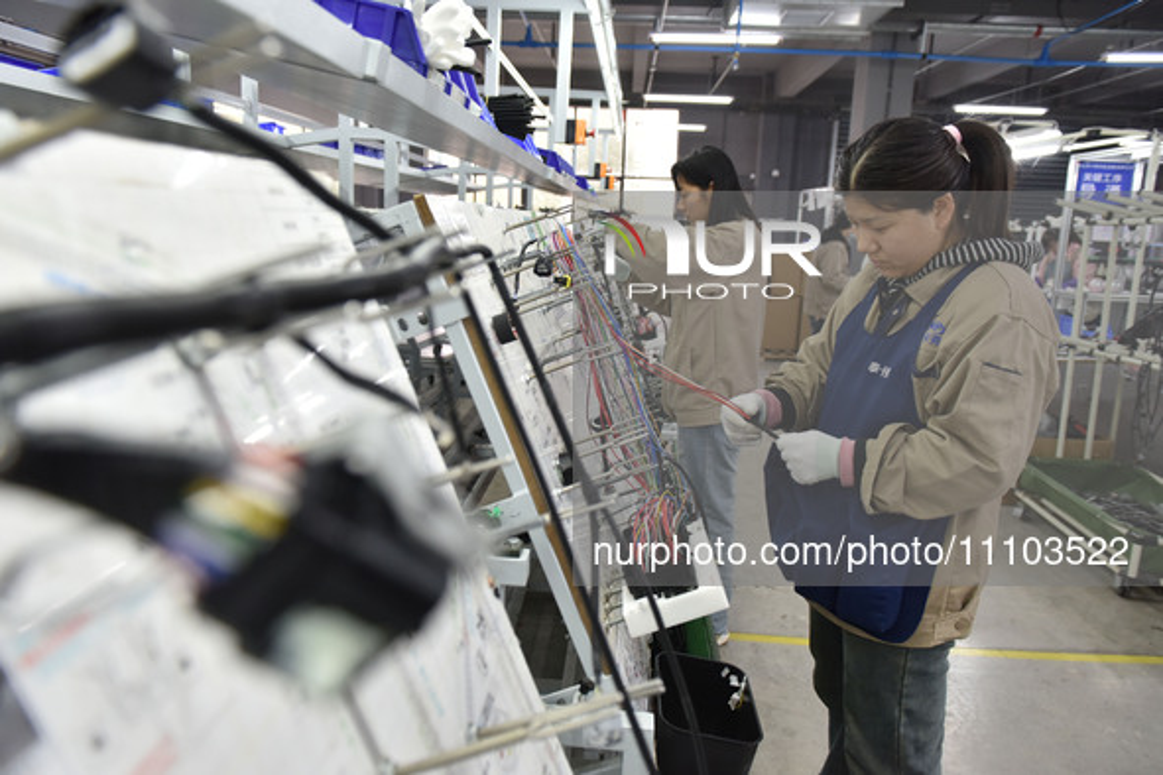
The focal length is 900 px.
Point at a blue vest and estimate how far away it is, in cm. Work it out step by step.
Location: (835, 514)
Edge pixels: (847, 620), (874, 290)
Size in the image = √((874 - 847)² + (620 - 290)²) = 331 px
Physical size ≈ 59.2 cm
Distance = focal length × physical size / size in the image = 900 × 59.2 / 331 = 161.0 cm
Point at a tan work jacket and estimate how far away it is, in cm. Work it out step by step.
Location: (957, 419)
Edge pixels: (929, 644), (957, 266)
Size in the image = √((957 - 929)² + (644 - 266)²) = 379 px
Physical size ≈ 60.6 cm
Distance = focal length × physical size / size in the image = 900 × 60.6 / 379 = 143.9 cm
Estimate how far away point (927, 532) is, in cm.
151.8
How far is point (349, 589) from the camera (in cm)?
48.5
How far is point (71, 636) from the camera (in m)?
0.569
